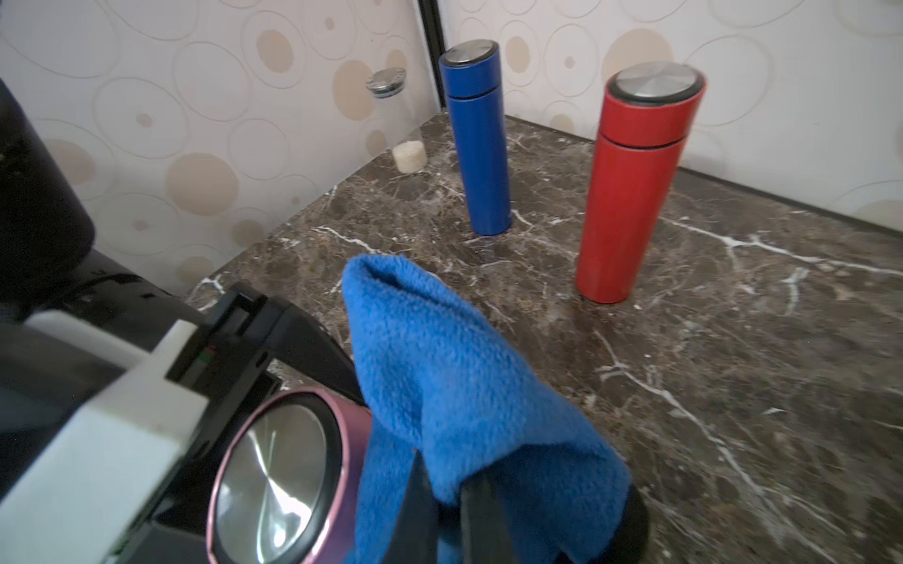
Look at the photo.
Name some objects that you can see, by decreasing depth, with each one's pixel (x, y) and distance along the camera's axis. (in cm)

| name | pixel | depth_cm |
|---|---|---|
| glass jar | [402, 131] | 56.1 |
| blue thermos bottle | [471, 72] | 31.2 |
| red thermos bottle | [648, 110] | 21.1 |

